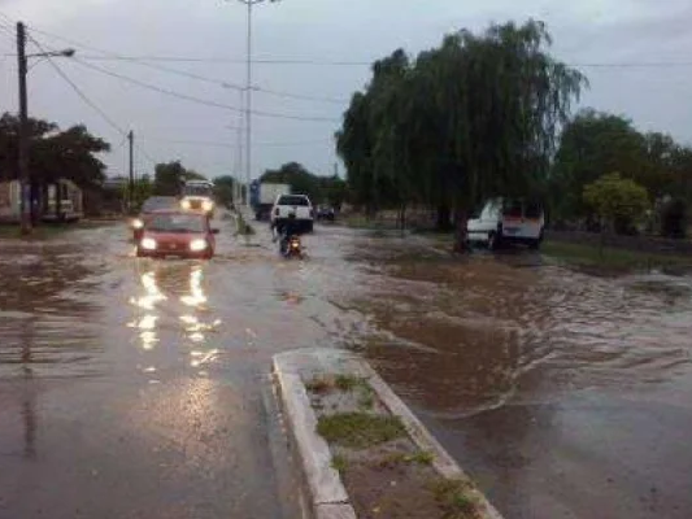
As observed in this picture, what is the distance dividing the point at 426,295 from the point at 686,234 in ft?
82.6

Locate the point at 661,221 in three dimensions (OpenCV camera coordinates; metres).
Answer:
(13.22, -1.60, 41.92)

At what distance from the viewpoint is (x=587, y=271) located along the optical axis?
89.3ft

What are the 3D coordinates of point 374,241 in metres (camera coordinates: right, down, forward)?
(1.19, -0.73, 41.87)

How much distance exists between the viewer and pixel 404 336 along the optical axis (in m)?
13.4

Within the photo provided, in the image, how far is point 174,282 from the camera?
19.8m

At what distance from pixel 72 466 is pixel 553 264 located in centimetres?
2467

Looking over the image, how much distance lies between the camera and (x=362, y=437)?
22.5ft

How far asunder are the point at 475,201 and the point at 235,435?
26.6 m

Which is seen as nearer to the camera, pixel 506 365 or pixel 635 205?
pixel 506 365

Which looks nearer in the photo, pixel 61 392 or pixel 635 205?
pixel 61 392

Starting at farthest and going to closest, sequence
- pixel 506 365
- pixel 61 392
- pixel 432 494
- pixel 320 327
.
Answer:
pixel 320 327 > pixel 506 365 > pixel 61 392 > pixel 432 494

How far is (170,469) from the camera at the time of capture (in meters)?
6.72

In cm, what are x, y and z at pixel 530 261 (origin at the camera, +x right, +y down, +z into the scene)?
(568, 6, 3086)

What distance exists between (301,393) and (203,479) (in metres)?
1.90

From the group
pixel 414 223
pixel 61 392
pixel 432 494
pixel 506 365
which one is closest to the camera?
pixel 432 494

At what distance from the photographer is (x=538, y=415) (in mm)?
8619

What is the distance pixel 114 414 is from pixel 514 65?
2637cm

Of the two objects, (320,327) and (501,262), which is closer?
(320,327)

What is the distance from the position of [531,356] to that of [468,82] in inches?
842

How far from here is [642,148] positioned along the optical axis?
5586 centimetres

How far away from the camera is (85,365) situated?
10453 mm

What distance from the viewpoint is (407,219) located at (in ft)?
255
